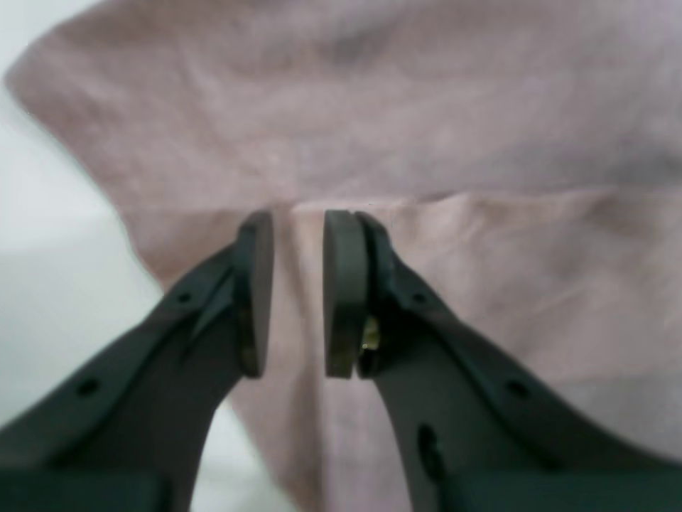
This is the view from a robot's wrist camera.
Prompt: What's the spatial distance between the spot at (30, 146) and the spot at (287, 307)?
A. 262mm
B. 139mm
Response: B

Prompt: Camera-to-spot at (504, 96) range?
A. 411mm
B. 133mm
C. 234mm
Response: B

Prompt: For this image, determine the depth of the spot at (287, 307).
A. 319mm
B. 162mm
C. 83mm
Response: B

